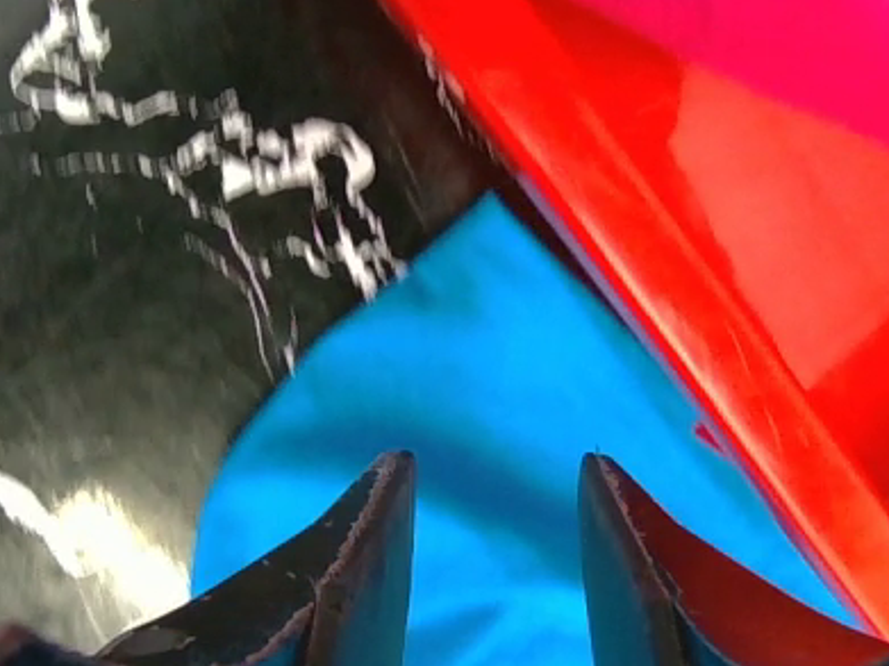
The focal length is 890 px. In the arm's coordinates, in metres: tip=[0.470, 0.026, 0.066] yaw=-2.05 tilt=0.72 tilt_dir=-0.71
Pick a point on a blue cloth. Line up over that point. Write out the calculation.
Blue cloth: pixel (487, 364)
Going straight down, the gripper lands at: (451, 409)
Error right in the picture: about 0.008 m
Error up in the picture: about 0.010 m
Picture right, in the arm's axes = (cos(yaw), sin(yaw)) = (cos(-2.05), sin(-2.05)) = (-0.461, -0.887)
Picture up, in the arm's axes = (-sin(yaw), cos(yaw)) = (0.887, -0.461)
Move = error right * picture right + error up * picture up = 0.008 * (-0.461, -0.887) + 0.010 * (0.887, -0.461) = (0.005, -0.012) m
Target = tip + move = (0.470, 0.026) + (0.005, -0.012) = (0.475, 0.014) m
Distance to move = sqrt(0.005^2 + (-0.012)^2) = 0.013 m
Lined up before the move (within 0.02 m)? 0.013 < 0.02, so yes
